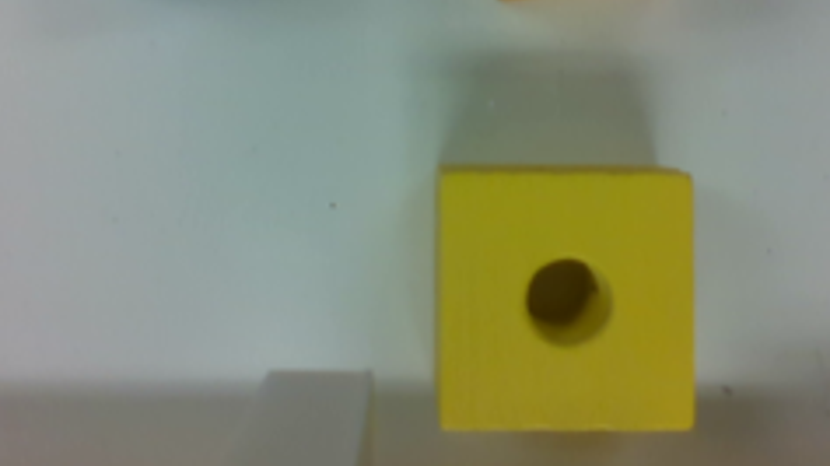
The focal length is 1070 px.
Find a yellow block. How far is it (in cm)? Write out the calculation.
Location: (565, 264)
Edges: (565, 169), (565, 429)
Span in pixels = 429 − 169 = 260 px
True span ≈ 5.0 cm
Distance from the camera = focal length × true span ÷ span in pixels = 1070 × 5.0 ÷ 260 = 20.6 cm
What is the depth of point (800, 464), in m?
0.241
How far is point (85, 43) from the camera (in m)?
0.235
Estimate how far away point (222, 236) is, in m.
0.237
